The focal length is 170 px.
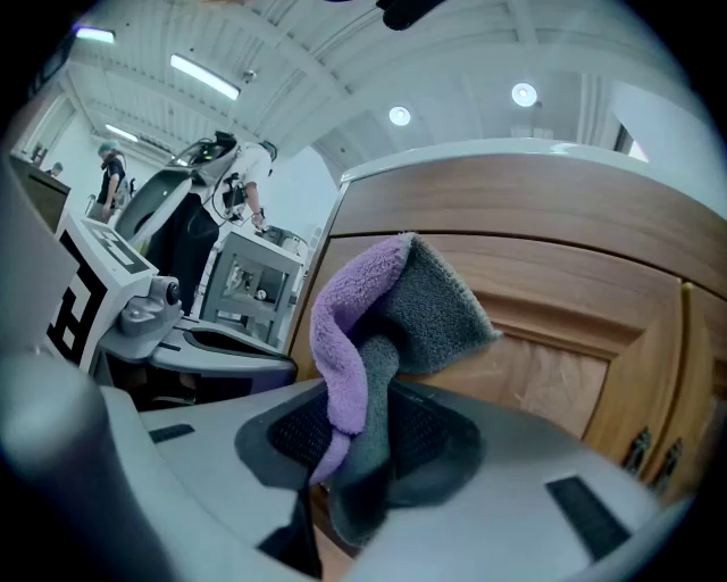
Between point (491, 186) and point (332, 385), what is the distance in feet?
0.507

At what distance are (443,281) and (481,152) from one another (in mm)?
117

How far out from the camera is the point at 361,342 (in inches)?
3.76

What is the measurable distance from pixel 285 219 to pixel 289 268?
264.6 cm

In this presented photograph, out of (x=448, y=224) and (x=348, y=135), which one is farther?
(x=348, y=135)

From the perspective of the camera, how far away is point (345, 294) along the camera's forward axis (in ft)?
0.256

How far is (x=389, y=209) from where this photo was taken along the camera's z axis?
13.6cm

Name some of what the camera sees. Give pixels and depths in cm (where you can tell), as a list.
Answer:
- two-sided plush cloth (398, 306): 9.3 cm
- brown wooden sink cabinet (546, 374)

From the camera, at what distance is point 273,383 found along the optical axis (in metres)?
0.117

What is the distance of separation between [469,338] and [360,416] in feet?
0.243

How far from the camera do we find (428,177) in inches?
4.75

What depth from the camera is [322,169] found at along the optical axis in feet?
11.283

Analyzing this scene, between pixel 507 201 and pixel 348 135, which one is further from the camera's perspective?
pixel 348 135

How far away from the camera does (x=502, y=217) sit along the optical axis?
81 mm

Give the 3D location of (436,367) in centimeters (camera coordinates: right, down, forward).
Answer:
(4.4, 4.6, 9.5)

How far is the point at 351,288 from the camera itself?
7.8 centimetres

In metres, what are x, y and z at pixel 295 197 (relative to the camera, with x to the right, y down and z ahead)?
(-1.343, -1.889, 2.991)

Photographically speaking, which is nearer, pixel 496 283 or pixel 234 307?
pixel 496 283
